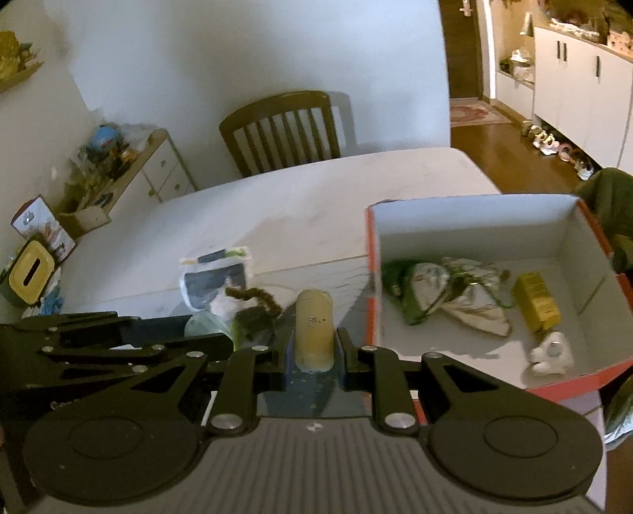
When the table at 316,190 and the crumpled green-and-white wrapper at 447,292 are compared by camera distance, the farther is the table.
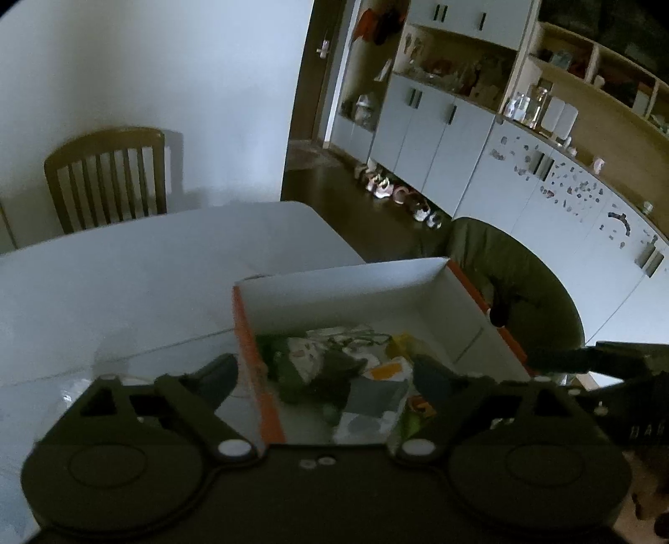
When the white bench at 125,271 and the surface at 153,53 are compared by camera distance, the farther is the surface at 153,53.
